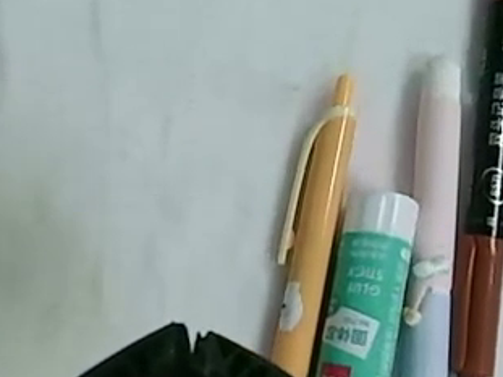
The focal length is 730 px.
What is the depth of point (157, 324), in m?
0.224
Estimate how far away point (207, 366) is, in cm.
12.7
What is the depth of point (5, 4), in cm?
23.5
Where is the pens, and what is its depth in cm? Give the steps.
Position in the image: (312, 225)
Edge pixels: (284, 221), (339, 230)
Size in the image = sqrt((339 - 284)**2 + (230 - 221)**2) = 56 px
True size ~ 1.8 cm
Depth = focal length * true size / size in the image = 730 * 1.8 / 56 = 23.5 cm
